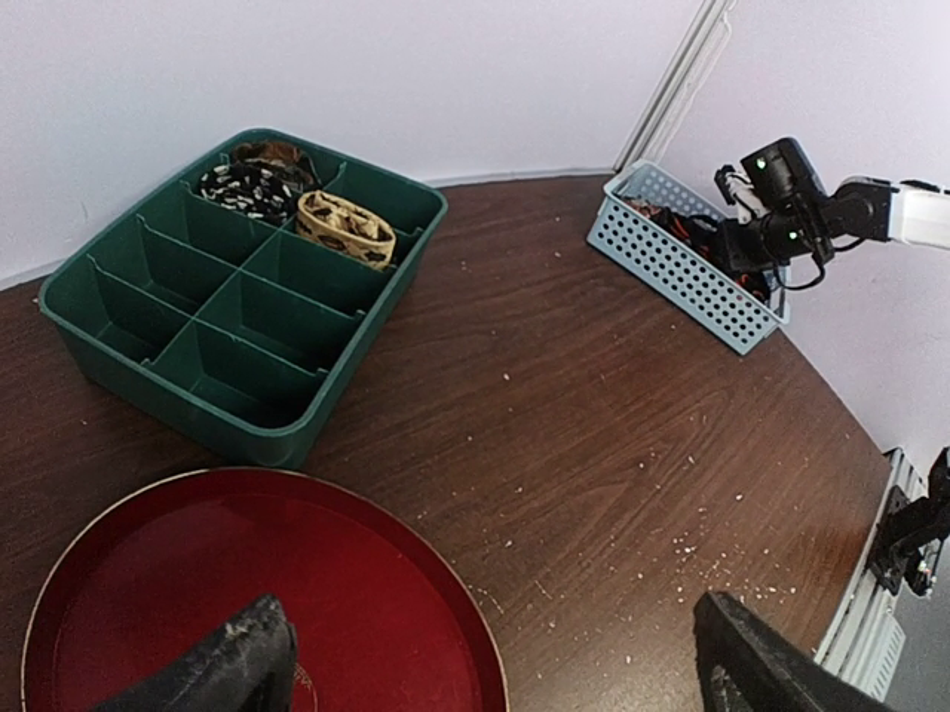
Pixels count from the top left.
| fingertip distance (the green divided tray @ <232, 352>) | 29.6 centimeters |
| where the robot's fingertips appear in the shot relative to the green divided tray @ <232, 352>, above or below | below |
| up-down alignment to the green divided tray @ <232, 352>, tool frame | down: 3.6 centimeters |
